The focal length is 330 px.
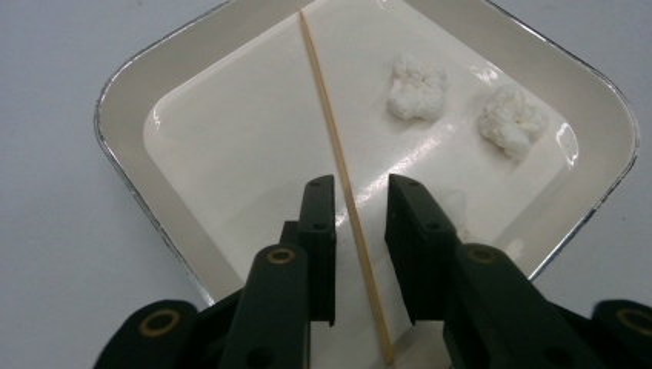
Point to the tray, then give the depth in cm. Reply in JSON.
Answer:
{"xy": [122, 99], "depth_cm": 12.4}

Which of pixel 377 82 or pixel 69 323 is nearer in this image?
pixel 69 323

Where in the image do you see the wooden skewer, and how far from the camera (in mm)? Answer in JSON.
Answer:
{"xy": [339, 165], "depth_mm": 125}

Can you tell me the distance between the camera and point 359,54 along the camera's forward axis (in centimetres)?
14.6

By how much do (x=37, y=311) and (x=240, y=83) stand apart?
4.25 inches

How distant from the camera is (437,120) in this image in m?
0.131

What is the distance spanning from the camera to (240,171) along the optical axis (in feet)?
0.411

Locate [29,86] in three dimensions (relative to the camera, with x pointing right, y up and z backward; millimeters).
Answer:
(-130, 43, -146)

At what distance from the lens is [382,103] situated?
0.135 m

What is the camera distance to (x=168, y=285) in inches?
4.37

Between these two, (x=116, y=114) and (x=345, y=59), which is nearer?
(x=116, y=114)

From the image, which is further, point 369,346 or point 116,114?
point 116,114

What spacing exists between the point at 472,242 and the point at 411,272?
0.152 ft

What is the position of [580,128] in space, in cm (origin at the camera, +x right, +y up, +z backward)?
(9.8, 2.1, -12.6)

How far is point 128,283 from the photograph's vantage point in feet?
0.366

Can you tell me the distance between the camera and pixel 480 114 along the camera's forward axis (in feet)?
0.433

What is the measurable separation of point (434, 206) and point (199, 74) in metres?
0.115

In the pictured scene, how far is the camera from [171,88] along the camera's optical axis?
0.455 feet

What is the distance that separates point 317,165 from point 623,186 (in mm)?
113
